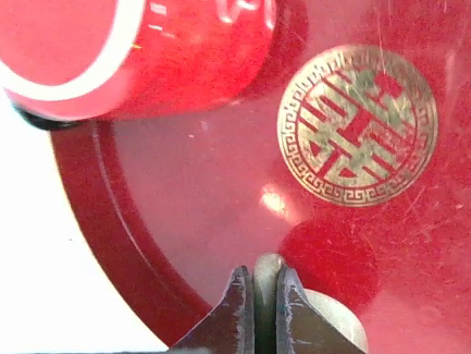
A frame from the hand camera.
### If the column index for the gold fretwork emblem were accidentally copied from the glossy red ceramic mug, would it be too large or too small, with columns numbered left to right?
too small

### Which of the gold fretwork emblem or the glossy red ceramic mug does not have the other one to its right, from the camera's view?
the gold fretwork emblem

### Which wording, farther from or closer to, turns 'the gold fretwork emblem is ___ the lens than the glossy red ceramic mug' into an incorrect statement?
closer to

